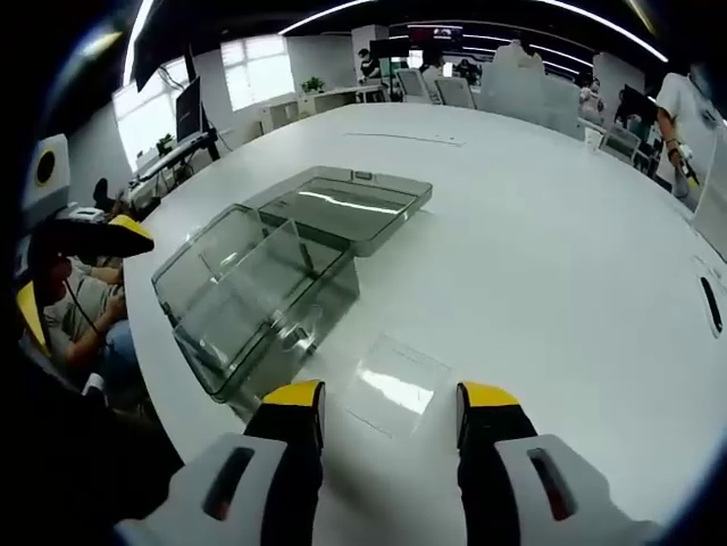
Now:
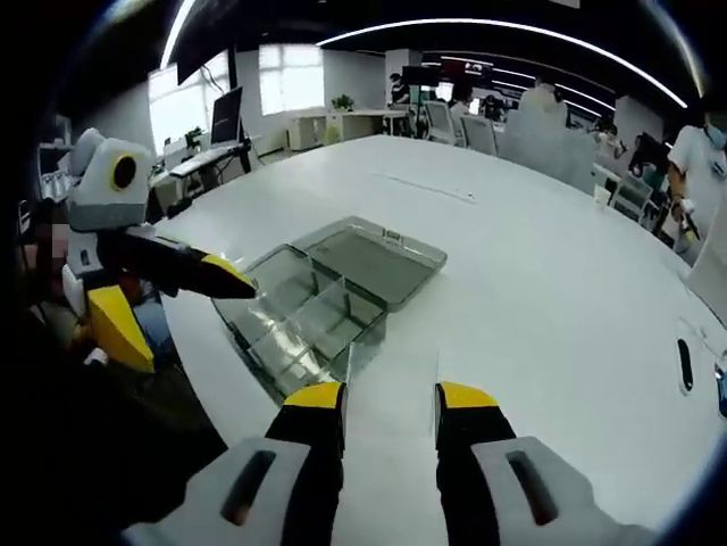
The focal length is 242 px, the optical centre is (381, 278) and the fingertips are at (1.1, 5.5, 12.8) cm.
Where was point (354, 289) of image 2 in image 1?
[315, 236]
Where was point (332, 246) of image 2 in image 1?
[291, 199]
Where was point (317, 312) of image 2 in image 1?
[266, 271]
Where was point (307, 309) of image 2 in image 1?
[246, 265]
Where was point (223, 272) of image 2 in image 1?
[126, 231]
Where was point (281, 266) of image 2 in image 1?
[230, 229]
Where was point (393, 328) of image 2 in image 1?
[367, 279]
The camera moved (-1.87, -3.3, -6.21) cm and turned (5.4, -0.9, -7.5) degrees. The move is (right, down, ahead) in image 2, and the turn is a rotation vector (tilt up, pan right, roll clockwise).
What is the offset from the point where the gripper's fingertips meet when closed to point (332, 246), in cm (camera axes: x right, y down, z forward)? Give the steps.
In image 1: (291, 199)
Lens distortion: too large to triangulate
Depth by eye ≈ 31.1 cm
Right of the camera ≈ -6.5 cm
Down from the camera ≈ -4.2 cm
Offset = (right, down, depth) - fingertips = (-6.5, -4.2, 31.1) - (1.1, 5.5, 12.8) = (-7.6, -9.7, 18.3) cm
Between the fingers? no
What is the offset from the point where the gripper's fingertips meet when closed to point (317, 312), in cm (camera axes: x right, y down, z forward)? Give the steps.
In image 1: (266, 271)
Lens distortion: too large to triangulate
Depth by eye ≈ 21.7 cm
Right of the camera ≈ -5.9 cm
Down from the camera ≈ 3.2 cm
Offset = (right, down, depth) - fingertips = (-5.9, 3.2, 21.7) - (1.1, 5.5, 12.8) = (-7.0, -2.3, 8.9) cm
Between the fingers? no
